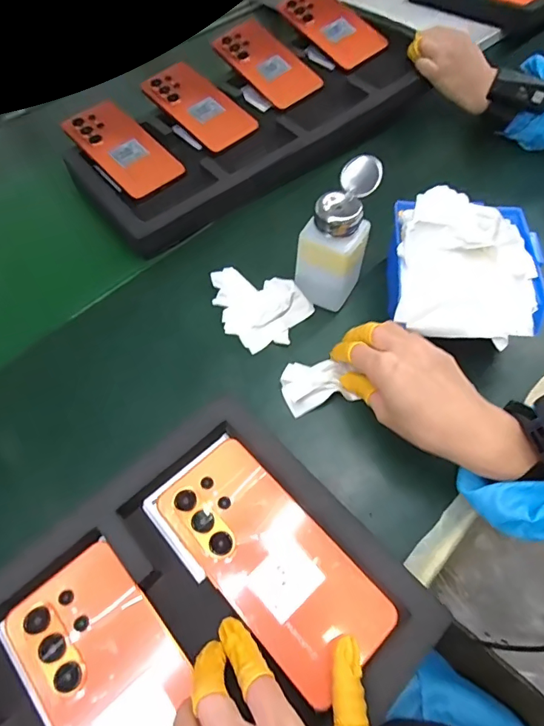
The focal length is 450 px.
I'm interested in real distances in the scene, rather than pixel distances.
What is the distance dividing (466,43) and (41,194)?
636 mm

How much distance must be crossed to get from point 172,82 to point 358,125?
25.4cm

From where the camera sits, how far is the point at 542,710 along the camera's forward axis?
0.427 meters

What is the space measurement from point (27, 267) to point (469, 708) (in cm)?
81.7

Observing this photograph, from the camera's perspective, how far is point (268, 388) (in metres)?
0.395

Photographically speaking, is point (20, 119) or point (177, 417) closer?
point (177, 417)

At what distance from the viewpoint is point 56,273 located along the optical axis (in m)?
0.758

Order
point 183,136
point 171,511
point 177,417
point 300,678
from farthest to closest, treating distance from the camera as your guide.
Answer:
point 183,136 > point 177,417 > point 171,511 > point 300,678

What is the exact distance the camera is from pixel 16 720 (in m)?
0.266

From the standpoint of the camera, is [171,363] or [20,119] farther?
[20,119]

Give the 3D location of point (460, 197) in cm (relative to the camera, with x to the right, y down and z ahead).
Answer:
(17.0, -14.9, 40.3)

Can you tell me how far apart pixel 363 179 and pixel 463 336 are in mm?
154

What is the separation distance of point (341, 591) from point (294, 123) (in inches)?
20.05

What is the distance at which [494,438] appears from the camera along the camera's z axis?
303 mm

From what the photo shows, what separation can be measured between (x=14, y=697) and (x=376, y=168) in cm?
44.5

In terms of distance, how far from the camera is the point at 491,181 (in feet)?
1.911

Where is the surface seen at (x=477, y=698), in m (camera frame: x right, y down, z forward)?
(0.194, 0.317, 0.422)

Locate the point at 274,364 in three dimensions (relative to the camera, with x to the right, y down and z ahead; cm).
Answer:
(0.2, 0.1, 40.9)

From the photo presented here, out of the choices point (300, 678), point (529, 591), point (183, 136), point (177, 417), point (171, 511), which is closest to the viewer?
point (300, 678)

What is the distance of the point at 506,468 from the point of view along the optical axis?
0.973 ft

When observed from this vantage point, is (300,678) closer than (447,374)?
Yes

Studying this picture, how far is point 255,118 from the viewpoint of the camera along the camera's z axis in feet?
1.893

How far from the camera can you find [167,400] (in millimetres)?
384
